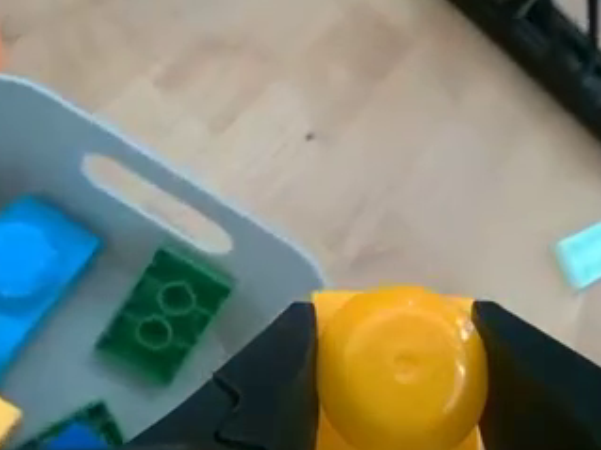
Input: In the camera image, is it false that the green brick seen at (164, 315) isn't on the yellow brick seen at (389, 379)'s left?
Output: yes
Input: Turn the picture a full 360 degrees. Is the yellow brick seen at (389, 379) now to the right or left of the green brick seen at (164, 315)?
Output: right
Input: To get the grey brick tray seen at (14, 112) more centred, should the arm rotate the camera a bit right?
Output: no
Input: If a spotlight crossed the photo starting at the right edge, would it light the grey brick tray seen at (14, 112) before or after lighting the centre?
Output: after
Input: If a ripple spread out evenly in all directions from the camera, which object would it pass first, the yellow brick seen at (389, 379) or the green brick seen at (164, 315)?
Output: the yellow brick
Input: Someone ordered these by distance from the lens, farthest first: the green brick seen at (164, 315), then the yellow brick seen at (389, 379). Is that correct or wrong?
Output: correct
